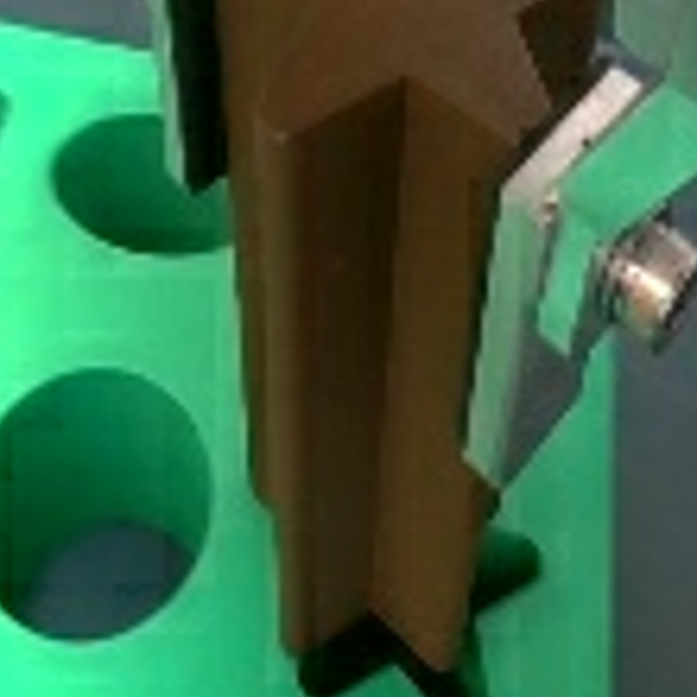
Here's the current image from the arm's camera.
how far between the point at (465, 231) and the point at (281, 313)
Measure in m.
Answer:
0.024 m
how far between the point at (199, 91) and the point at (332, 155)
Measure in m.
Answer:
0.034 m
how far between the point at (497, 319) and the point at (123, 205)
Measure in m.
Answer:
0.187 m
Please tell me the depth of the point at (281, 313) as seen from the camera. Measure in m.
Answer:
0.128 m
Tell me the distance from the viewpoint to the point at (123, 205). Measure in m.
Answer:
0.284 m
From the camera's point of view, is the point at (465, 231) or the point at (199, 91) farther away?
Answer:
the point at (199, 91)
